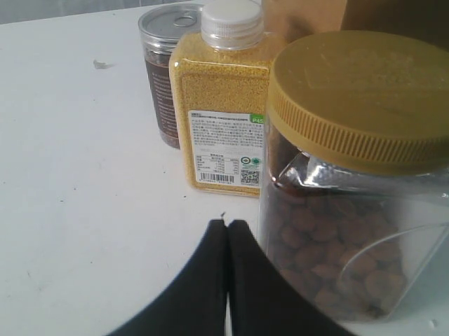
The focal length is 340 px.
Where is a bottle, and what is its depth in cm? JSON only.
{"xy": [221, 119], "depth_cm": 24.5}
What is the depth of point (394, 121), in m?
0.128
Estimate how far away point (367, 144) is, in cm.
12.4
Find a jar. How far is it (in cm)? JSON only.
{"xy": [351, 210], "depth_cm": 15.3}
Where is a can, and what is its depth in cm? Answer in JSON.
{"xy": [161, 77], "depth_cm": 29.9}
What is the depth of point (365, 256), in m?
0.175
